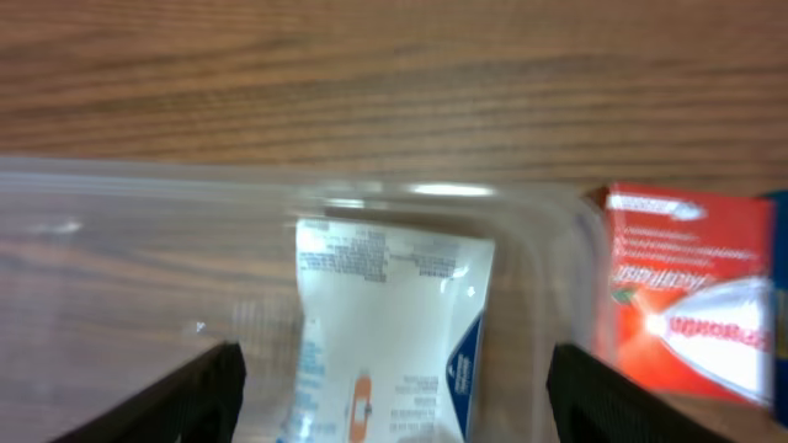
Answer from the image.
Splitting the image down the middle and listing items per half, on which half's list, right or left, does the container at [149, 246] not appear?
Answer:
right
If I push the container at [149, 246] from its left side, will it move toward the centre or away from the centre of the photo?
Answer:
toward the centre
